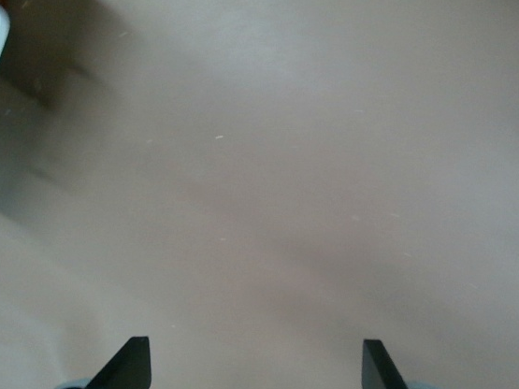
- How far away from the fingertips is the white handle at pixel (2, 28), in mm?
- 434 mm
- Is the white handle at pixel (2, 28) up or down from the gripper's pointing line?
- up
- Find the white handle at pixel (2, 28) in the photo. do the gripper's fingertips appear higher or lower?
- lower
